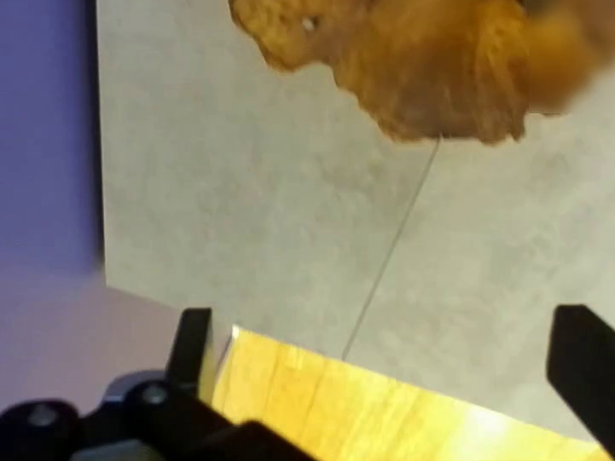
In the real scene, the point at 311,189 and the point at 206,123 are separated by 8.1cm, point to point.
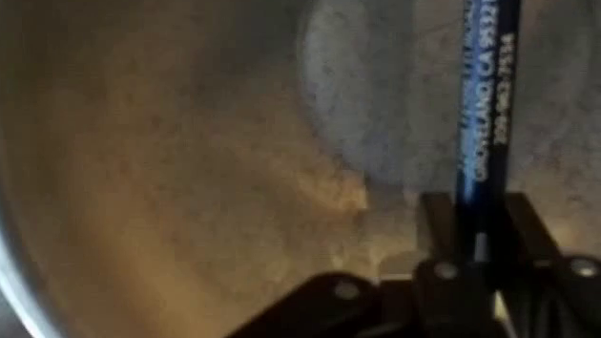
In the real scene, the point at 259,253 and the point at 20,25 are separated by 8.0cm, point to point.
